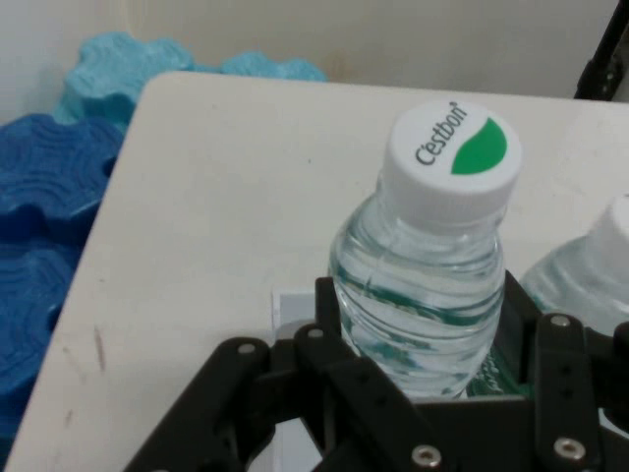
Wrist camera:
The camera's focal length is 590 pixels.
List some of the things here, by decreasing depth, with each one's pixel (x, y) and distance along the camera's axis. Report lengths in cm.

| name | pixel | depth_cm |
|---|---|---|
| light blue plastic object | [254, 63] | 66.3 |
| light blue plastic object | [110, 75] | 63.0 |
| dark blue plastic object | [54, 176] | 51.2 |
| dark blue plastic object | [34, 284] | 44.5 |

